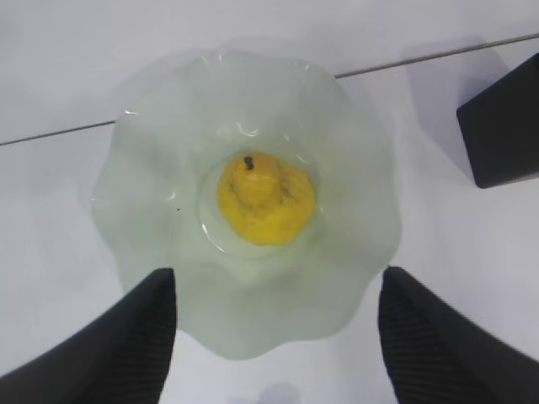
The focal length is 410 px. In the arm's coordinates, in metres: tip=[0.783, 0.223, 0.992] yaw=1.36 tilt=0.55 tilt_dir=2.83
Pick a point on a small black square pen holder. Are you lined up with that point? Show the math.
Small black square pen holder: at (498, 122)
Spot straight below the gripper: (256, 273)
Offset right in the image ≈ 0.177 m
Offset up in the image ≈ 0.114 m
Image right, in the arm's axes = (cos(yaw), sin(yaw)) = (cos(1.36), sin(1.36)) = (0.209, 0.978)
Image up, in the arm's axes = (-sin(yaw), cos(yaw)) = (-0.978, 0.209)
Move = offset right × image right + offset up × image up = 0.177 × (0.209, 0.978) + 0.114 × (-0.978, 0.209) = (-0.074, 0.197) m
New position = tip + move = (0.783, 0.223) + (-0.074, 0.197) = (0.709, 0.420) m
Distance to move = √((-0.074)² + 0.197²) = 0.210 m
Lined up (within 0.02 m)? 0.210 ≥ 0.02, so no
